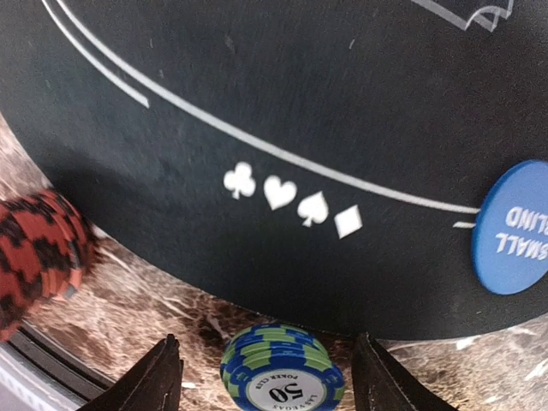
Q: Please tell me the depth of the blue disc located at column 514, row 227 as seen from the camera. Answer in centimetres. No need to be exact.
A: about 7 cm
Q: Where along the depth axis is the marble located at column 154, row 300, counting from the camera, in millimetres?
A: about 98 mm
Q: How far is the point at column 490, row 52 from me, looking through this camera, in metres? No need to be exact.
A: about 0.06 m
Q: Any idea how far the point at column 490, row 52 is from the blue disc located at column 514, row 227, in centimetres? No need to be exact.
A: about 6 cm
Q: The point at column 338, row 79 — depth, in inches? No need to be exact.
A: about 3 in
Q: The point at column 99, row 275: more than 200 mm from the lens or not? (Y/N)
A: N
